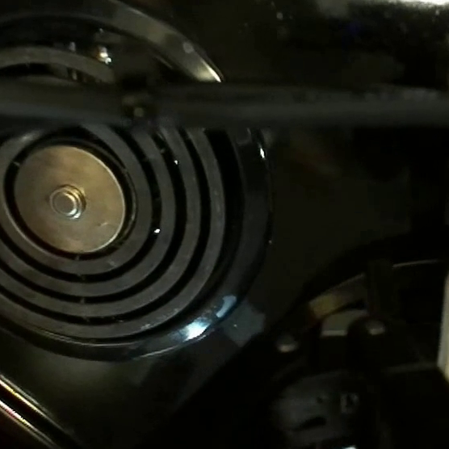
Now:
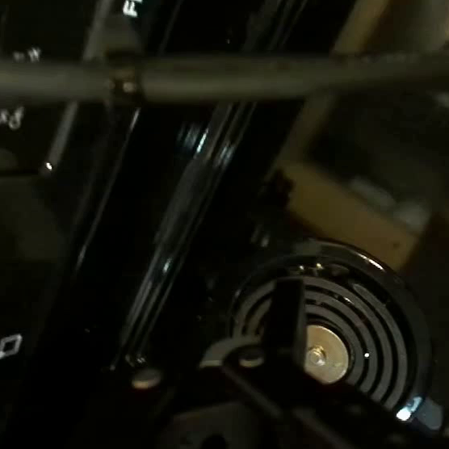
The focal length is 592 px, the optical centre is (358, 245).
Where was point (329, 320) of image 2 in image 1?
[102, 143]
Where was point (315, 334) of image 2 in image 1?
[75, 165]
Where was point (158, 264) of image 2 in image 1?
out of view
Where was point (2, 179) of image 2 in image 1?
out of view
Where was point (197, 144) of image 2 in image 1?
out of view
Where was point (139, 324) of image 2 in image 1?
out of view
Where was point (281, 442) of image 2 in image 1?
on the gripper
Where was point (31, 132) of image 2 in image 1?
out of view
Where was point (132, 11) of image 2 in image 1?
out of view
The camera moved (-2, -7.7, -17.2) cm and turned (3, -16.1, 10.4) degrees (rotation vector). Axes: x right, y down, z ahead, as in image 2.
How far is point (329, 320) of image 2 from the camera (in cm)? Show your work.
Match in image 1: (102, 143)
Lens distortion: small
With the camera's turn undone = (102, 143) rotated by (-3, 16.1, -10.4) degrees = (272, 211)
Shift in y = 211 - 320 = -109 px
Pixels from centre = 211 - 245 = -34 px
Depth = (focal length * move down - pixels from centre * move ahead) / shift = (592 * (-7.7) - (-34) * (-17.2)) / (-109) = (-4558.4 - 584.8) / (-109) = -5143.2 / (-109) = 47.2 cm
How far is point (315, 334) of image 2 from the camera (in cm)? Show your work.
Match in image 1: (75, 165)
Lens distortion: small
With the camera's turn undone = (75, 165) rotated by (-3, 16.1, -10.4) degrees = (253, 235)
Shift in y = 235 - 334 = -99 px
Pixels from centre = 235 - 245 = -10 px
Depth = (focal length * move down - pixels from centre * move ahead) / shift = (592 * (-7.7) - (-10) * (-17.2)) / (-99) = (-4558.4 - 172) / (-99) = -4730.4 / (-99) = 47.8 cm
